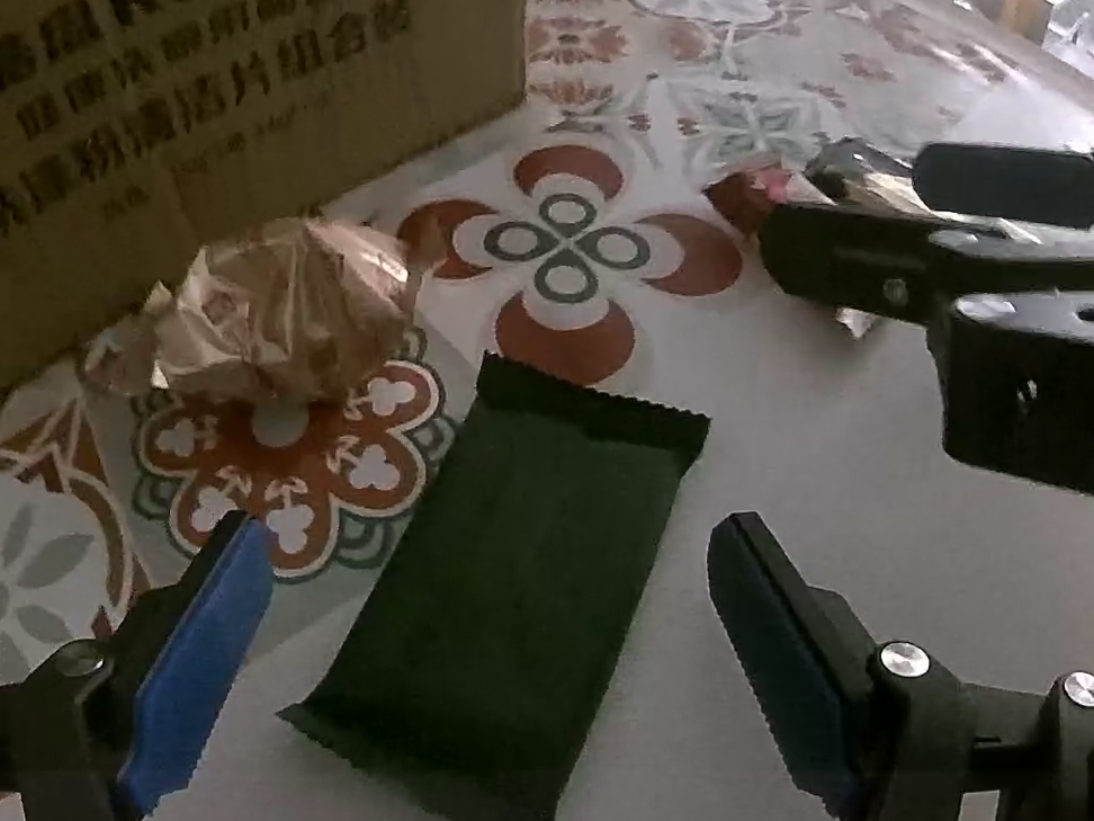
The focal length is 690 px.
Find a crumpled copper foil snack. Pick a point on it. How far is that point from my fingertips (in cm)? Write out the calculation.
Where the fingertips would meet: pixel (486, 519), depth ≈ 13.1 cm
Crumpled copper foil snack: pixel (284, 312), depth ≈ 14.0 cm
Ahead = object depth - fingertip depth = 14.0 - 13.1 = 0.9 cm
Right of the fingertips ≈ -4.2 cm
Down from the fingertips ≈ -4.0 cm
Distance = sqrt(ahead^2 + right^2 + down^2) = sqrt(0.9^2 + (-4.2)^2 + (-4.0)^2) = 5.9 cm
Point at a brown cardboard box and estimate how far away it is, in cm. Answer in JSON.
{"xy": [104, 59], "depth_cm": 13.6}
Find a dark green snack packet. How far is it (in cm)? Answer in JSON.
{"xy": [514, 605], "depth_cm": 11.8}
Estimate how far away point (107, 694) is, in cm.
6.4
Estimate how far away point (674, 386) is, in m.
0.16
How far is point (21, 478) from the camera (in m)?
0.15
